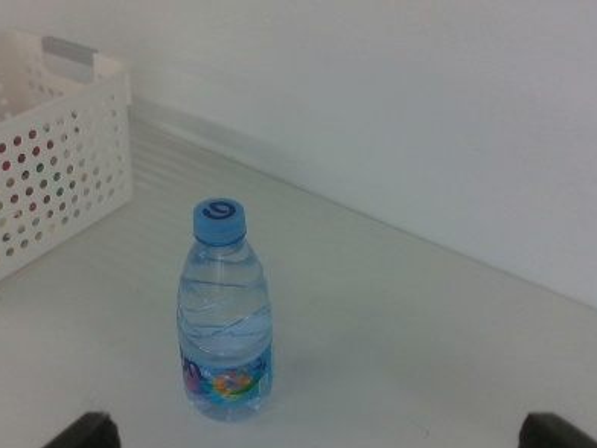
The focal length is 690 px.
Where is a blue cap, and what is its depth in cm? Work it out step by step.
Pixel: (218, 212)
Endpoints: (194, 221), (244, 221)
Apparent size = 244 − 194 = 50 px
True size ≈ 2.9 cm
Depth = focal length × true size / apparent size = 690 × 2.9 / 50 = 40.0 cm
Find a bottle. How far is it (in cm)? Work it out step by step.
Pixel: (221, 297)
Endpoints: (177, 309), (270, 309)
Apparent size = 270 − 177 = 93 px
True size ≈ 5.9 cm
Depth = focal length × true size / apparent size = 690 × 5.9 / 93 = 43.8 cm
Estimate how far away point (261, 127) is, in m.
0.756
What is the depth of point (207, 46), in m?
0.747
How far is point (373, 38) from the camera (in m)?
0.614
